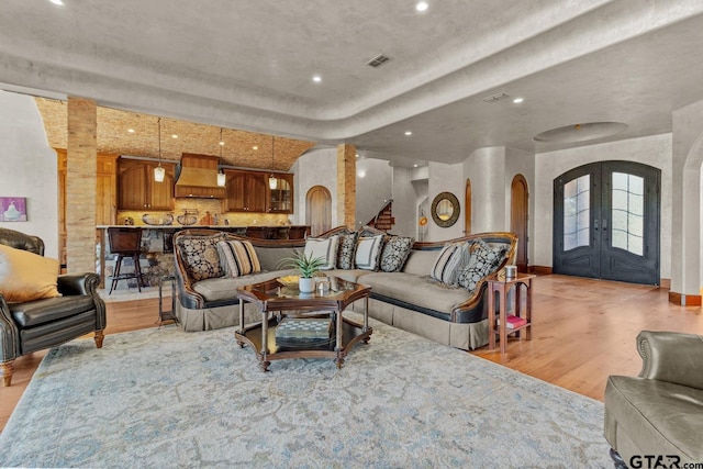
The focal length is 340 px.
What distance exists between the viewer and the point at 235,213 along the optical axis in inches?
370

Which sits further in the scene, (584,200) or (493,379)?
(584,200)

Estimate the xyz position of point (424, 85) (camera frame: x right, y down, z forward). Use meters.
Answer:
(0.93, -1.90, 4.34)

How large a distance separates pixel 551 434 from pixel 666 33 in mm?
3359

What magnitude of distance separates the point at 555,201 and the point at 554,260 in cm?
131

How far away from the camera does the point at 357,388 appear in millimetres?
2174

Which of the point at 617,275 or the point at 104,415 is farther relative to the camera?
the point at 617,275

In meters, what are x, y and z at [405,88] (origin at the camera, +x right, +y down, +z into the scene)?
(0.73, -1.95, 4.55)

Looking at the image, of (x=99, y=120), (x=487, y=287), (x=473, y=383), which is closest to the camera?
(x=473, y=383)

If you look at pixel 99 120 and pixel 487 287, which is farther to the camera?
pixel 99 120

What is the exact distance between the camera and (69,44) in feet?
12.3

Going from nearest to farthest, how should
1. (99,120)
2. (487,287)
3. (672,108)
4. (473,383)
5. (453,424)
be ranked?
1. (453,424)
2. (473,383)
3. (487,287)
4. (672,108)
5. (99,120)

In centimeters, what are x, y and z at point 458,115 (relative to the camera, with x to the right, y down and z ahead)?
(157, -174, 498)

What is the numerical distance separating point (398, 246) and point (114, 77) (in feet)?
13.2

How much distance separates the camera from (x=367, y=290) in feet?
9.46

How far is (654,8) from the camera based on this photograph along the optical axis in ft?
9.08

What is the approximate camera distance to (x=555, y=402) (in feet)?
6.61

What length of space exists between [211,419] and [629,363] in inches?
120

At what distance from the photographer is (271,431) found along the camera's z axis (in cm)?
173

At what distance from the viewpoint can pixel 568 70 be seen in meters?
3.52

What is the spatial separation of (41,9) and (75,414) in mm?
3582

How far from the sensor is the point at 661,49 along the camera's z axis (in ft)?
10.2

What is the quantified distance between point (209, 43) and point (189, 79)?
3.65ft
